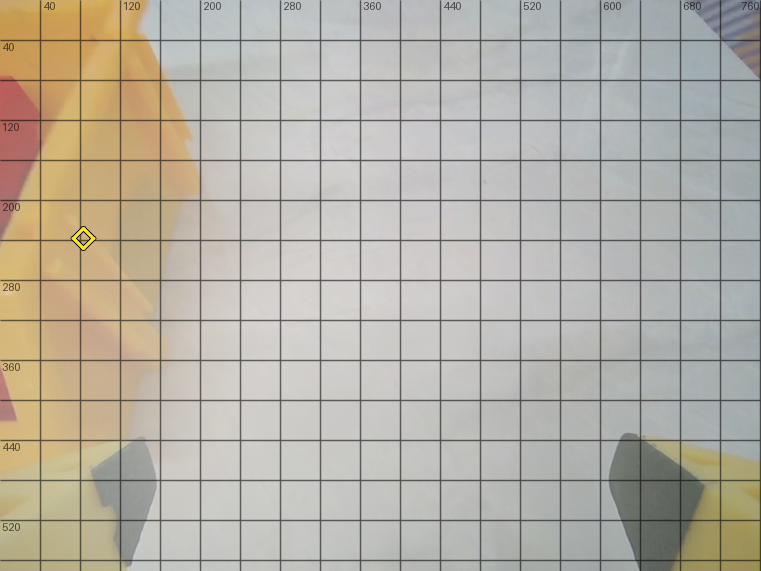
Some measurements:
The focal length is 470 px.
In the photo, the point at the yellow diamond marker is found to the left of the gripper.
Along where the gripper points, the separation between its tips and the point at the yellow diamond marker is 5cm.
